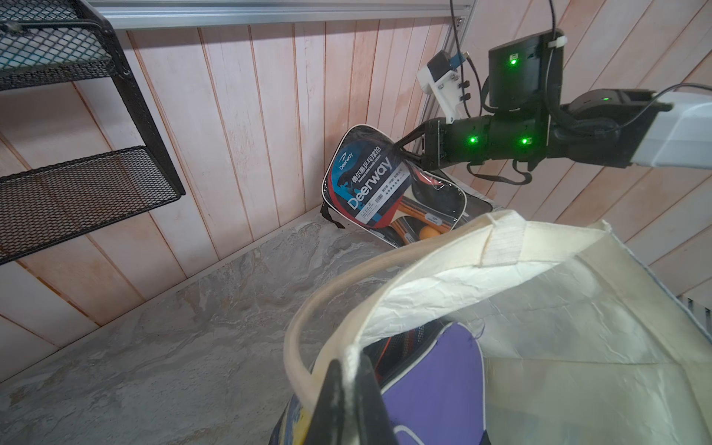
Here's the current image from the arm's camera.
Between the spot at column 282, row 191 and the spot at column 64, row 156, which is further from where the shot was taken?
The spot at column 282, row 191.

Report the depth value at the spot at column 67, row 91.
~25 cm.

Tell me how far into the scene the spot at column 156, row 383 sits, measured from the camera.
~35 cm.

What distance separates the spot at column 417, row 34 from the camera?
~56 cm.

